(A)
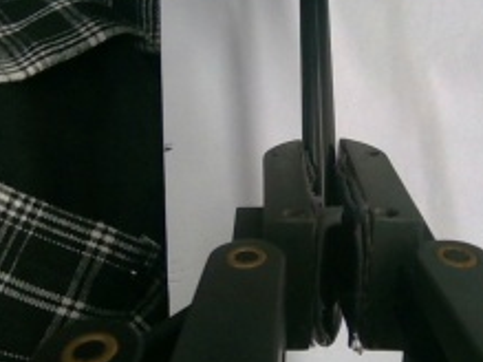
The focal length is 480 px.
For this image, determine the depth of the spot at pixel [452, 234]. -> 17.5 cm
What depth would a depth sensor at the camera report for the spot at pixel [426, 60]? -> 19.8 cm
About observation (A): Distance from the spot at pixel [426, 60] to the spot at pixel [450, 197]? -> 6.1 cm
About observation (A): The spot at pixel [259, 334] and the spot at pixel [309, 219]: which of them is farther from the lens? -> the spot at pixel [309, 219]
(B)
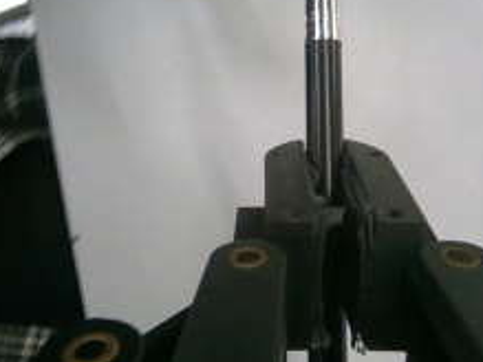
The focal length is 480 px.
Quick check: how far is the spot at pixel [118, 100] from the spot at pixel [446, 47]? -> 16.0 cm
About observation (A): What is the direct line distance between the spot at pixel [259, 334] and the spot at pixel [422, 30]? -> 18.3 cm
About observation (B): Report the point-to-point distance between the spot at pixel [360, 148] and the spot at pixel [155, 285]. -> 11.5 cm
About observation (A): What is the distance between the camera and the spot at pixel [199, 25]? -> 21.7 cm
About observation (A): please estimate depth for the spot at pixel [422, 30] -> 20.2 cm
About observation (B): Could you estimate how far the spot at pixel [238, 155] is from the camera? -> 21.4 cm
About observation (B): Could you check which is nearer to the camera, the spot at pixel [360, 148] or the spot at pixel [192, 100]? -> the spot at pixel [360, 148]
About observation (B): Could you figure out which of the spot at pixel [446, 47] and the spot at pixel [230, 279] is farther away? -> the spot at pixel [446, 47]
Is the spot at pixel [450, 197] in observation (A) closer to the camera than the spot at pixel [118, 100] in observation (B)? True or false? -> true
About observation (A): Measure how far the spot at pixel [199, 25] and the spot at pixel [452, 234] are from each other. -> 14.1 cm
